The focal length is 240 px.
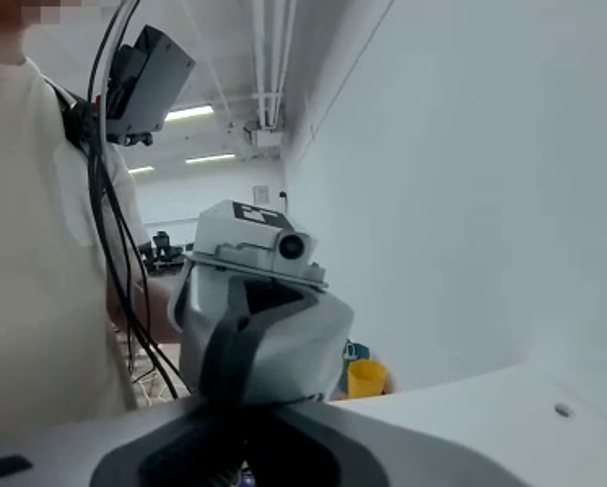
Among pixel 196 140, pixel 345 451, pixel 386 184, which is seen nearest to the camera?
pixel 345 451

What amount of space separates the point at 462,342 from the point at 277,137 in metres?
5.188

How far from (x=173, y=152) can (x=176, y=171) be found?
1.737 ft

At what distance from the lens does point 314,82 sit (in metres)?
3.185

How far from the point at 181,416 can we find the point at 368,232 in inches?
75.79

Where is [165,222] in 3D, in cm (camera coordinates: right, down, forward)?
(-354.0, -62.2, 570.1)

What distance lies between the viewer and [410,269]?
1291 mm

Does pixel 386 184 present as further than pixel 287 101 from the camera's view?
No

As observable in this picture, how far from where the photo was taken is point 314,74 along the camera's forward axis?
3.147 metres

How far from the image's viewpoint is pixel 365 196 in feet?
6.369

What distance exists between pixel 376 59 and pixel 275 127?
140.46 inches

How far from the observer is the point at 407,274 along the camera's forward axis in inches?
51.94

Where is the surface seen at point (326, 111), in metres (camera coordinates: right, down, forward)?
(0.311, -1.543, 2.806)

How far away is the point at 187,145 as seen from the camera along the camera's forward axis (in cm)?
561.5

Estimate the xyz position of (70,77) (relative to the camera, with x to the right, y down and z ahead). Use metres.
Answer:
(-3.361, -2.776, 2.385)

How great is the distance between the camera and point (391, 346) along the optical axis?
143.0cm

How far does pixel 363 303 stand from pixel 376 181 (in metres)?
0.939

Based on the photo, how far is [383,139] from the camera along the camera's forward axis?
1567mm

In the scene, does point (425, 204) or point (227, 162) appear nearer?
point (425, 204)

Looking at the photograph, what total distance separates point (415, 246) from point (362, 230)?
31.23 inches

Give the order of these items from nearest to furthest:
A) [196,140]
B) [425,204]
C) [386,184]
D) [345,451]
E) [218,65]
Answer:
[345,451] < [425,204] < [386,184] < [218,65] < [196,140]

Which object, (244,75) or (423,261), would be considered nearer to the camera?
(423,261)

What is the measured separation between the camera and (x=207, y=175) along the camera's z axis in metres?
6.017
